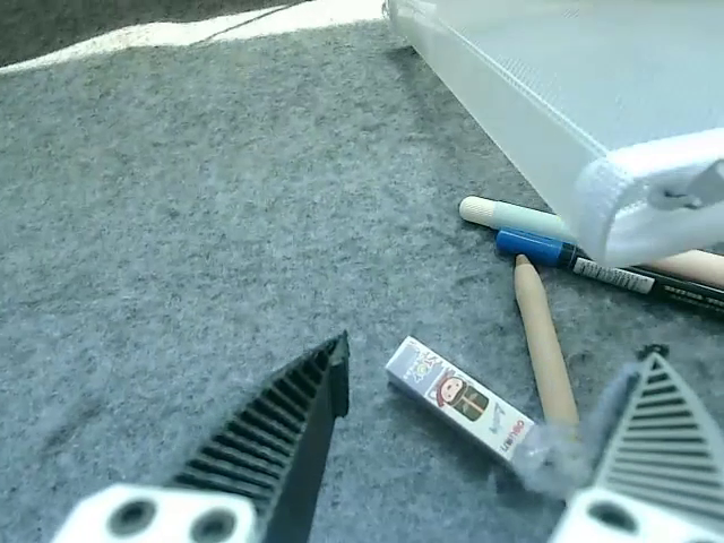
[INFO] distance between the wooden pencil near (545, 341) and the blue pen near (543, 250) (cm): 3.9
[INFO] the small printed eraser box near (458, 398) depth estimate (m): 0.174
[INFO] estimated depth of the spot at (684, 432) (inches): 3.2
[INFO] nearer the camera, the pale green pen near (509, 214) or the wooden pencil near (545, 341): wooden pencil
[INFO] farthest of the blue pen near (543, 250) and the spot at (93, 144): spot at (93, 144)
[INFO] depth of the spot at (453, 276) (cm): 21.4
